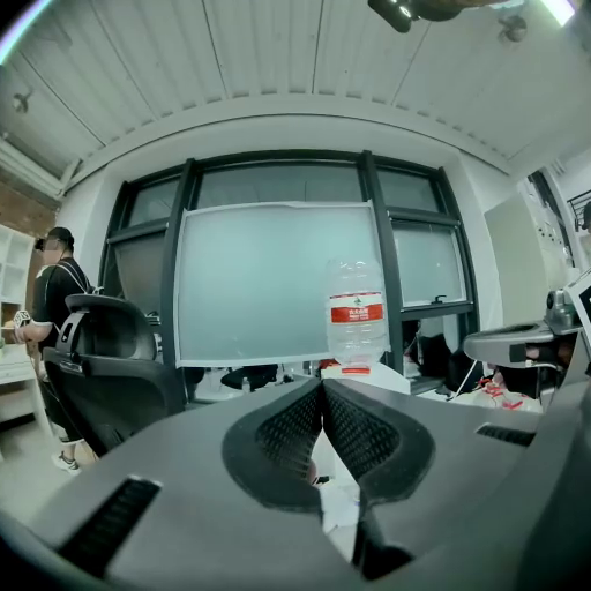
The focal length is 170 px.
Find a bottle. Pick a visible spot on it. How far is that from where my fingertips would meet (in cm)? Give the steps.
Where the fingertips would meet: pixel (329, 374), depth ~ 11.0 cm
Bottle: pixel (356, 306), depth ~ 57.8 cm
Forward = object depth - fingertip depth = 57.8 - 11.0 = 46.8 cm
Right of the fingertips ~ 12.1 cm
Down from the fingertips ~ -1.1 cm
Straight-line distance = sqrt(forward**2 + right**2 + down**2) = sqrt(46.8**2 + 12.1**2 + (-1.1)**2) = 48.4 cm
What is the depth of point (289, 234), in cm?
123.9
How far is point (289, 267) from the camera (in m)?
1.204
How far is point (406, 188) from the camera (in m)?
1.447
